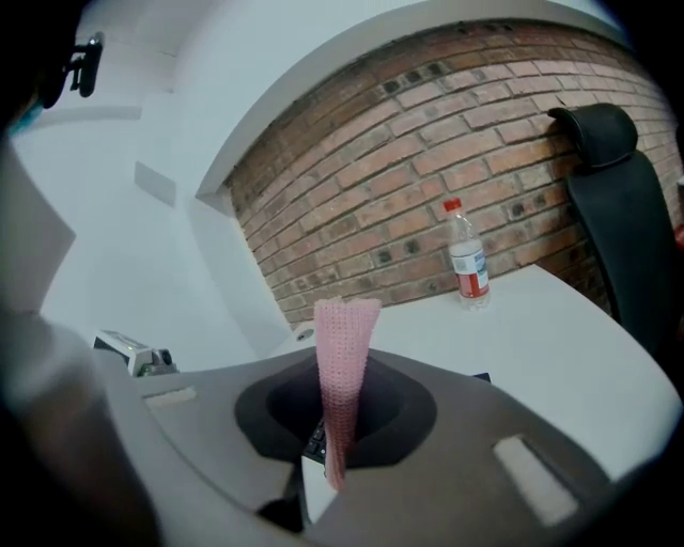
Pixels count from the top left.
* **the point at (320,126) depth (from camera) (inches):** 14.9
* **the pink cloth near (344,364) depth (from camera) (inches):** 2.9
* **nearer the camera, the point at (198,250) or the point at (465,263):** point at (465,263)
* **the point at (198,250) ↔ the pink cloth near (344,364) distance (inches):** 27.0
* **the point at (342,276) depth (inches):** 19.9
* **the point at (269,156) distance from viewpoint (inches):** 18.6
